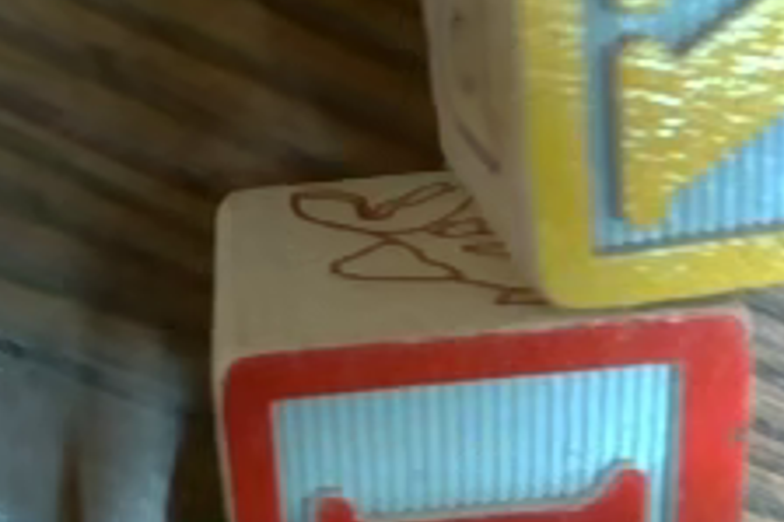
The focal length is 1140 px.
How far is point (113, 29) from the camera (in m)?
0.084
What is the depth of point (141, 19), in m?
0.084
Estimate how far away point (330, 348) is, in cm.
6.3
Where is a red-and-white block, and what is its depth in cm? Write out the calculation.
Position in the image: (484, 443)
Edge pixels: (228, 487), (744, 440)
Size in the image = sqrt((744 - 228)**2 + (487 - 440)**2) = 518 px
Real size ~ 3.0 cm
Depth = focal length * real size / size in the image = 1140 * 3.0 / 518 = 6.6 cm
